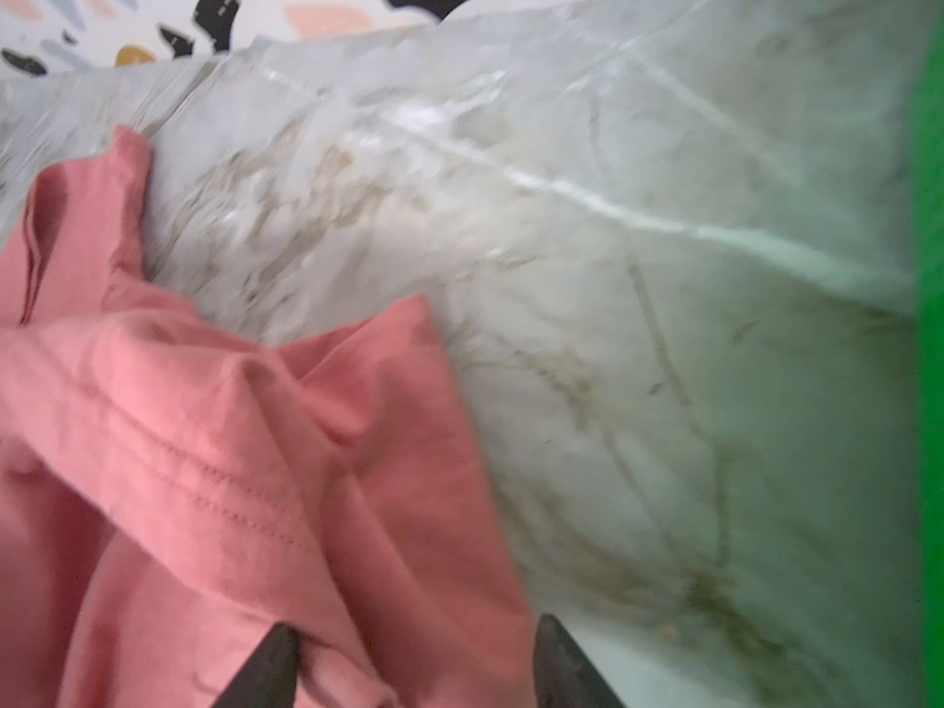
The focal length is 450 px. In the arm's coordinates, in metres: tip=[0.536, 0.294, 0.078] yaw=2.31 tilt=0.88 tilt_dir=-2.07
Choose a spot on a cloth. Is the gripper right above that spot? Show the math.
Cloth: at (125, 485)
Spot straight below the gripper: (444, 626)
Gap right in the image ≈ -0.065 m
Gap up in the image ≈ 0.031 m
Image right, in the arm's axes = (cos(yaw), sin(yaw)) = (cos(2.31), sin(2.31)) = (-0.674, 0.739)
Image up, in the arm's axes = (-sin(yaw), cos(yaw)) = (-0.739, -0.674)
Move = gap right × image right + gap up × image up = -0.065 × (-0.674, 0.739) + 0.031 × (-0.739, -0.674) = (0.021, -0.069) m
Target = tip + move = (0.536, 0.294) + (0.021, -0.069) = (0.557, 0.225) m
Length of the move = √(0.021² + (-0.069)²) = 0.072 m
Lined up (within 0.02 m)? 0.072 ≥ 0.02, so no
